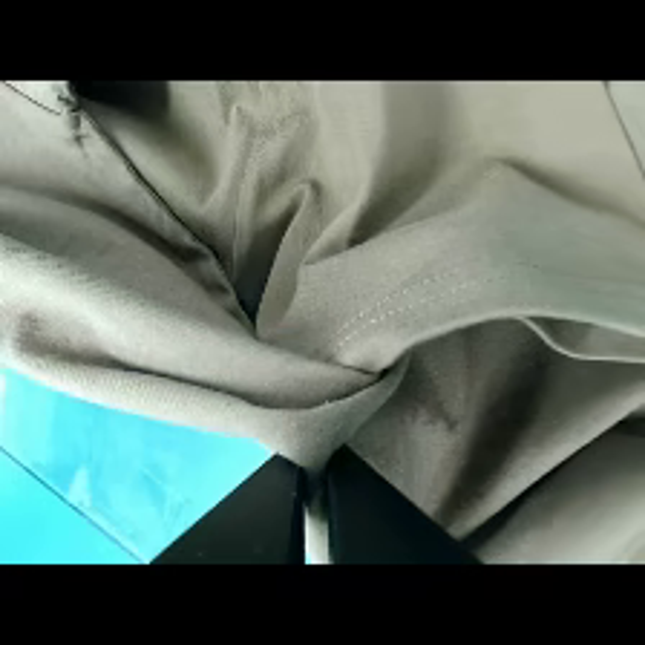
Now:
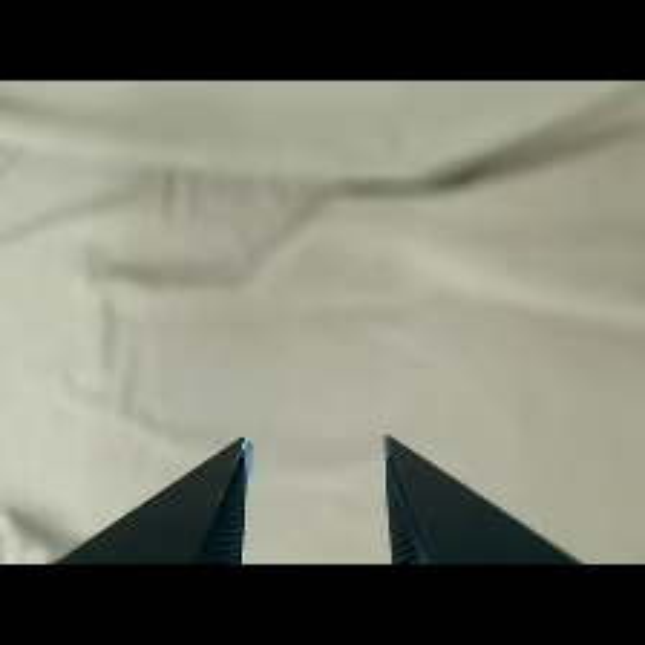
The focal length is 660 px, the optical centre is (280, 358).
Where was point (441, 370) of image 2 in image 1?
out of view
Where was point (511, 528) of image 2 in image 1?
on the gripper
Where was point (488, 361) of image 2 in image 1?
out of view
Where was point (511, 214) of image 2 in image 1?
out of view
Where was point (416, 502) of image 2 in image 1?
on the gripper
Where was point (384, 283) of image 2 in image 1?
out of view
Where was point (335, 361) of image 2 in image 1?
out of view
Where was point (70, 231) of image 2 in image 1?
out of view
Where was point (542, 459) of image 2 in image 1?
out of view
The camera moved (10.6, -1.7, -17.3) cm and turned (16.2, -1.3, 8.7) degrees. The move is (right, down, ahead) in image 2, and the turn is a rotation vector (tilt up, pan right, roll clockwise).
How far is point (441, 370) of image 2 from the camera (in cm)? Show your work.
Match in image 1: out of view, so can't triangulate
Estimated depth ~ 34.8 cm
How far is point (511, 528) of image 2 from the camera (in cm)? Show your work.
Match in image 1: it moves with the camera, so can't triangulate
Estimated depth ~ 11.8 cm
